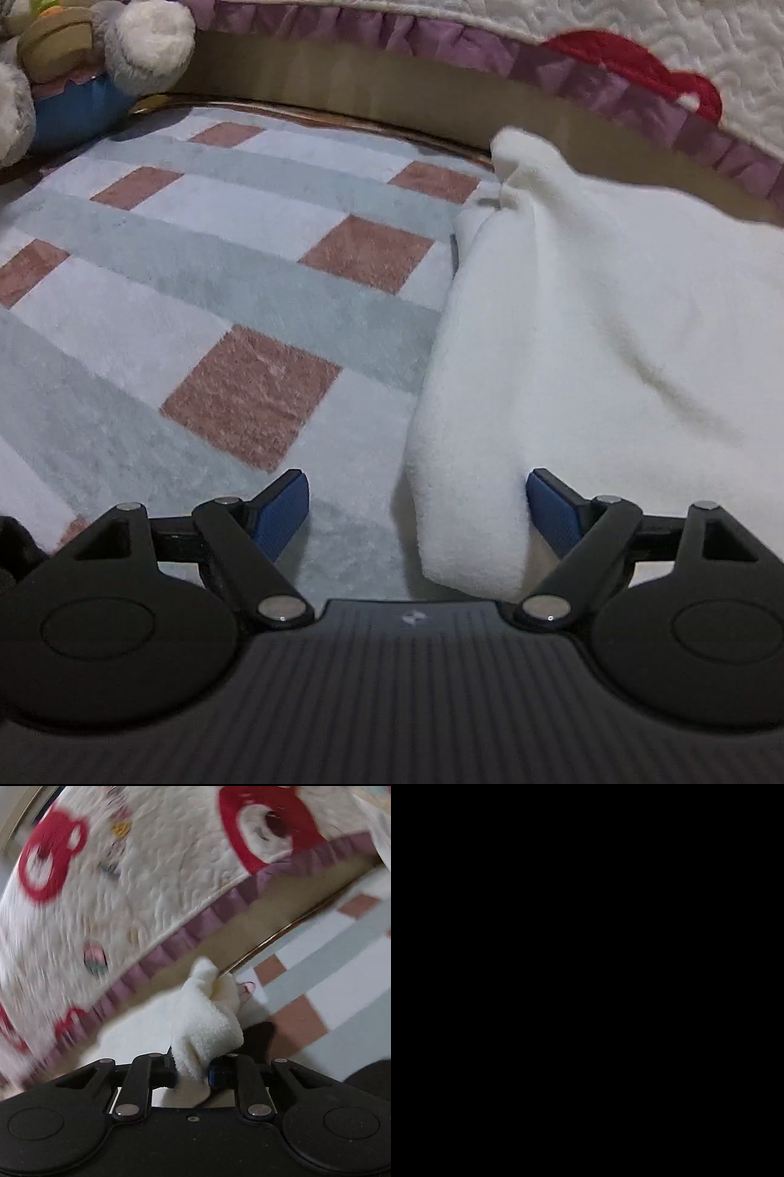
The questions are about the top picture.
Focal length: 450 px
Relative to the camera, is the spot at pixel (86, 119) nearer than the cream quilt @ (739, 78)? No
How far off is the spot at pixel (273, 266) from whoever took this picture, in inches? ~10.9 inches
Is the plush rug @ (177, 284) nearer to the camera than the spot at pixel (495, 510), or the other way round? The spot at pixel (495, 510)
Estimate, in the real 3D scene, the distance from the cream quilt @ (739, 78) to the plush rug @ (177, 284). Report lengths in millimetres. ~505 millimetres
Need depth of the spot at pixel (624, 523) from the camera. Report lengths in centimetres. ~8.7 centimetres
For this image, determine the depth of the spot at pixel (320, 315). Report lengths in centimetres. ~25.3 centimetres
